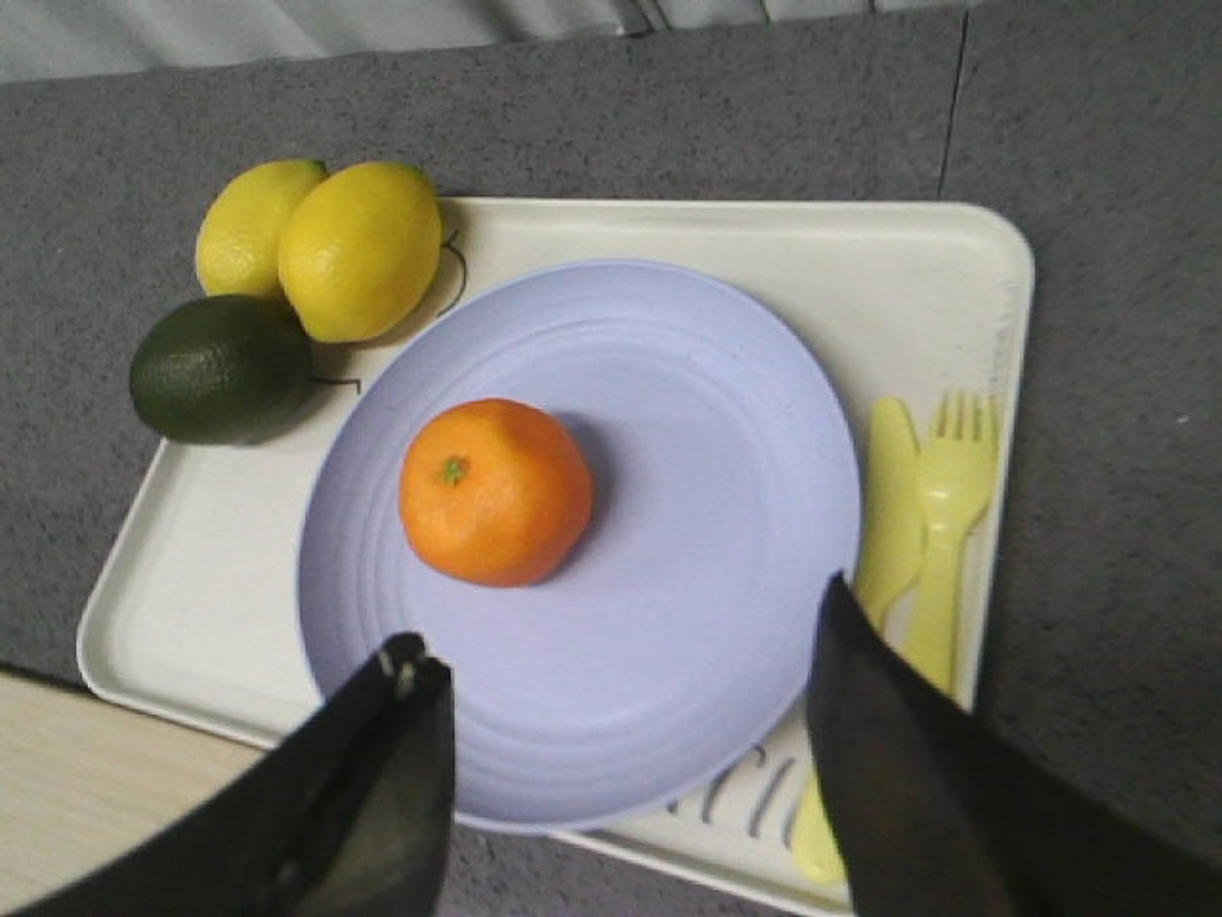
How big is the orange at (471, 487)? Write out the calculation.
True size ≈ 7.0 cm
Edges: (401, 473), (590, 511)
Apparent size = √((590 - 401)² + (511 - 473)²) = 193 px
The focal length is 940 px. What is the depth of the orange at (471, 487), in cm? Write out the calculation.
Depth = focal length · true size / apparent size = 940 · 7.0 / 193 = 34.1 cm
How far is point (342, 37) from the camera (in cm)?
53.0
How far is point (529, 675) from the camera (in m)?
0.36
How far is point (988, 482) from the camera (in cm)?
32.4
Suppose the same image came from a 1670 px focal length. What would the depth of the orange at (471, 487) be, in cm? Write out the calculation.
Depth = focal length · true size / apparent size = 1670 · 7.0 / 193 = 60.6 cm
